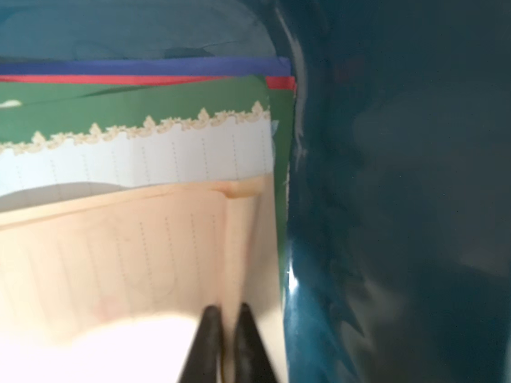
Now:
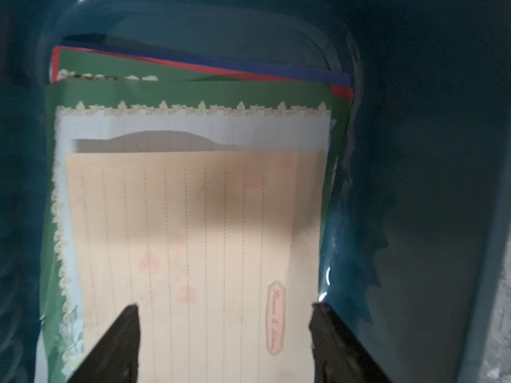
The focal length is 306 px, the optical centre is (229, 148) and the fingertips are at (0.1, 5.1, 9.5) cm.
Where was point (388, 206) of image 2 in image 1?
[354, 225]
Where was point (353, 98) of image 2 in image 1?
[296, 89]
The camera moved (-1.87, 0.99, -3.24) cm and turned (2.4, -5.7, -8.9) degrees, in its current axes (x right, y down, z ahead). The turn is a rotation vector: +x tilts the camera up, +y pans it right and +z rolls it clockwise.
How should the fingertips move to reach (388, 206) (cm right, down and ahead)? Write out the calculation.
Match in image 1: (354, 225)
Lens distortion: small
Without the rotation = (354, 225) rotated by (-2.4, 5.7, 8.9) degrees = (377, 265)
Parallax in y = 265 - 206 = 59 px
Pixels from centre = 265 - 148 = 117 px
Depth = (focal length * move down - pixels from centre * move ahead) / parallax = (306 * 0.99 - 117 * (-3.24)) / 59 = (302.94 - (-379.08)) / 59 = 682.02 / 59 = 11.6 cm
Right of the camera ≈ 6.0 cm
Down from the camera ≈ 2.0 cm
Offset = (right, down, depth) - fingertips = (6.0, 2.0, 11.6) - (0.1, 5.1, 9.5) = (5.9, -3.1, 2.1) cm
Would closing now pinch that exact spot? no
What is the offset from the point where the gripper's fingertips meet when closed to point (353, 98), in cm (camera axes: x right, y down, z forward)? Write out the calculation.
Match in image 1: (296, 89)
Lens distortion: small
Without the rotation = (296, 89) rotated by (-2.4, 5.7, 8.9) degrees = (336, 114)
Parallax in x = 336 - 353 = -17 px
Pixels from centre = 336 - 229 = 107 px
Depth = (focal length * move right - pixels from centre * move ahead) / parallax = (306 * (-1.87) - 107 * (-3.24)) / (-17) = (-572.22 - (-346.68)) / (-17) = -225.54 / (-17) = 13.3 cm
Right of the camera = (x - centre x) * depth / focal length = (353 - 229) * 13.3 / 306 = 5.4 cm
Down from the camera = (y - centre y) * depth / focal length = (98 - 148) * 13.3 / 306 = -2.2 cm
Offset = (right, down, depth) - fingertips = (5.4, -2.2, 13.3) - (0.1, 5.1, 9.5) = (5.3, -7.3, 3.8) cm
Would closing now pinch that exact spot? no
